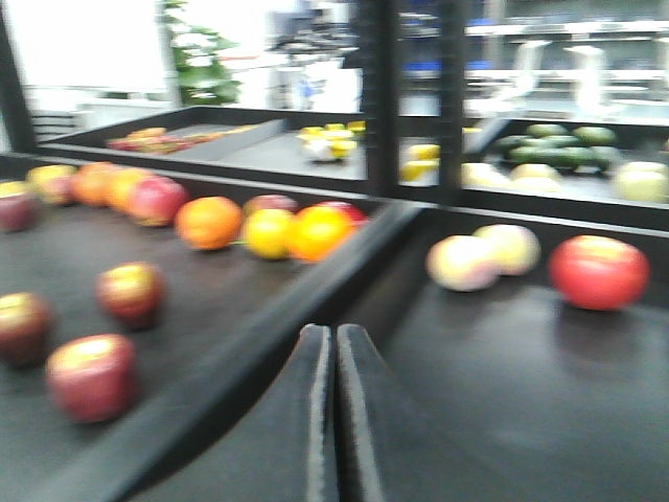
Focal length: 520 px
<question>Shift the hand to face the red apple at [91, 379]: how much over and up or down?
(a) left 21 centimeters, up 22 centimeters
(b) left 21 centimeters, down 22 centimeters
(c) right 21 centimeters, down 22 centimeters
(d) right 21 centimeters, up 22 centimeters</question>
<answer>(b)</answer>
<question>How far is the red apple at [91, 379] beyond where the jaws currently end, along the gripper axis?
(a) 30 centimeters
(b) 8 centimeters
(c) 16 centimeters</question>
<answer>(a)</answer>
